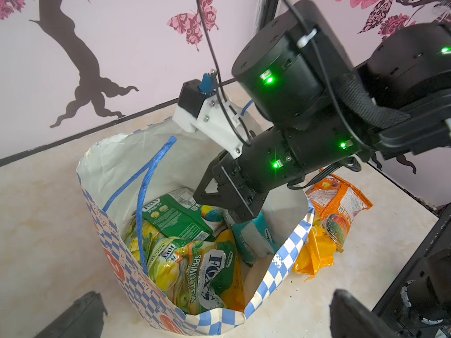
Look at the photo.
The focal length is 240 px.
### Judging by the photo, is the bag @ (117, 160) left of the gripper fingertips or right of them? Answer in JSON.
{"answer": "left"}

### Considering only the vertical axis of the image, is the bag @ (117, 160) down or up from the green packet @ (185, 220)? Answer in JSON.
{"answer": "up"}

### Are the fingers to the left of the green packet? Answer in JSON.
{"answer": false}

